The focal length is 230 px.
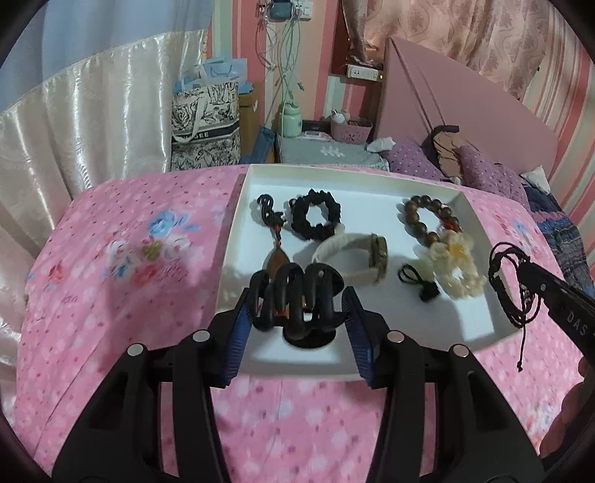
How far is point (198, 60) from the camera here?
0.726 meters

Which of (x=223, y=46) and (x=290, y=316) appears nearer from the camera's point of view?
(x=290, y=316)

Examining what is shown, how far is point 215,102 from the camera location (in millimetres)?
573

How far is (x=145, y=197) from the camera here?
0.274 m

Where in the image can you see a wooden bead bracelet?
(427, 219)

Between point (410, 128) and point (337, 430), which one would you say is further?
point (410, 128)

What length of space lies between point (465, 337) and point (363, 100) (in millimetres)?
1125

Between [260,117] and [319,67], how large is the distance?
1.252 ft

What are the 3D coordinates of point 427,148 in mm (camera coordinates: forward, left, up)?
(951, -650, 444)

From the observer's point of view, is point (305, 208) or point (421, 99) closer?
point (305, 208)

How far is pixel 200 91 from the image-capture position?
538 mm

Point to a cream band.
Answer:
(351, 256)

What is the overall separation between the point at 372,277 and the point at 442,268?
100 millimetres

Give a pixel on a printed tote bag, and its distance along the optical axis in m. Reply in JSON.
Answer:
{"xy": [204, 126], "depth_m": 0.600}

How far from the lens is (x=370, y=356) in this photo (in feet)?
0.225

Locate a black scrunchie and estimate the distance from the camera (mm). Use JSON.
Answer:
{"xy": [316, 217], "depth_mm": 275}

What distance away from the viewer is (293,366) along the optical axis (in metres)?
0.171

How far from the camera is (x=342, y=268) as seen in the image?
234 millimetres

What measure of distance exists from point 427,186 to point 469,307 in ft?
0.595

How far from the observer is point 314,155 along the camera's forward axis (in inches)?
36.01

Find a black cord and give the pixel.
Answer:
(273, 227)

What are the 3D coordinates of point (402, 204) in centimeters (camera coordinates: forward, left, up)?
(30.5, -15.1, 4.9)

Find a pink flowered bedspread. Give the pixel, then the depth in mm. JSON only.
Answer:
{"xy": [122, 297], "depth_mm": 178}
